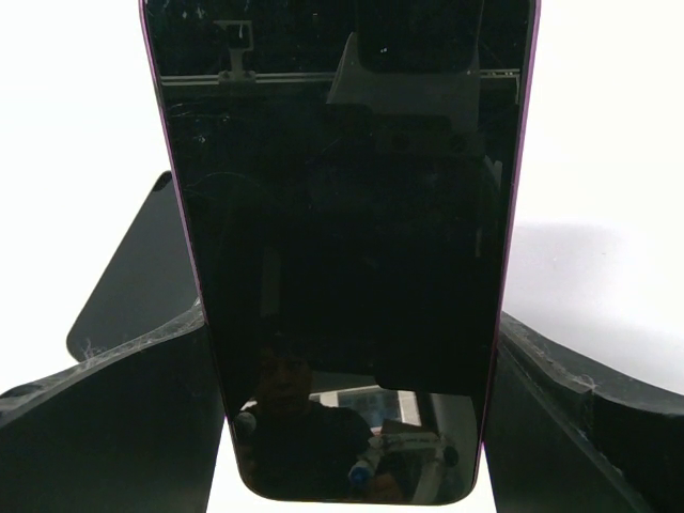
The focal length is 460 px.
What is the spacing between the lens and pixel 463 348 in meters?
0.10

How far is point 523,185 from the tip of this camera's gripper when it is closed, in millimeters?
154

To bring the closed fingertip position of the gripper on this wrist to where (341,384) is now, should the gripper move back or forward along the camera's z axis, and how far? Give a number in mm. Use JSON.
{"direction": "back", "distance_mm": 39}

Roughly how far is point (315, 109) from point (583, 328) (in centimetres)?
21.8

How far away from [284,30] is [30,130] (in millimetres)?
346

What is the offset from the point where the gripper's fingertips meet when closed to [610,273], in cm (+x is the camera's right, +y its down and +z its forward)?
(14.1, -0.9, 9.1)

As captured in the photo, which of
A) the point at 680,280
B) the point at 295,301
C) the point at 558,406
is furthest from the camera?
the point at 680,280

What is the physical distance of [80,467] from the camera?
0.216ft

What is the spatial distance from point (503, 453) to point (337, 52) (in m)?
0.10

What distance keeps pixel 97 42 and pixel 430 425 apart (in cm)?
35.1

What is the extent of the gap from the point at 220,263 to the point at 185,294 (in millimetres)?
212

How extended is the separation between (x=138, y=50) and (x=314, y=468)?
0.31 metres

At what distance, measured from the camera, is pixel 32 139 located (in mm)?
342

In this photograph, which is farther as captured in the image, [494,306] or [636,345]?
[636,345]

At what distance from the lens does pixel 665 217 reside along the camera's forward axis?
23.5cm

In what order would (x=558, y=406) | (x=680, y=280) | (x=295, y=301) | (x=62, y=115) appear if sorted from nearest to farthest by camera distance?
(x=558, y=406) → (x=295, y=301) → (x=680, y=280) → (x=62, y=115)

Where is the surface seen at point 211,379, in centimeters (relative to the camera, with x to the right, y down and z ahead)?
(-3.2, 3.1, 11.5)

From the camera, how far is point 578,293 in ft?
0.80

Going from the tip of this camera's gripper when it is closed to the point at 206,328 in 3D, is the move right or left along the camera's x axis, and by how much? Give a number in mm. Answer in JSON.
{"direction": "left", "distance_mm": 36}

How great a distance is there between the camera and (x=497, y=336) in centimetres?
10.7

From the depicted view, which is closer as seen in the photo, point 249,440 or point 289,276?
point 289,276

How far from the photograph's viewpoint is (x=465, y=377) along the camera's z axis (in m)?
0.11

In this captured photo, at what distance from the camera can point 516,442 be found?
101 millimetres

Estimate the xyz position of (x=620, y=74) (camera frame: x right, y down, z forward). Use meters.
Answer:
(0.152, -0.099, 0.243)

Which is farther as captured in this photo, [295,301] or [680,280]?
[680,280]

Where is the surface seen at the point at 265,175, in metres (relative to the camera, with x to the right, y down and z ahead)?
(-0.015, -0.016, 0.090)

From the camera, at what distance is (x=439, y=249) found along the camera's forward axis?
0.10 meters
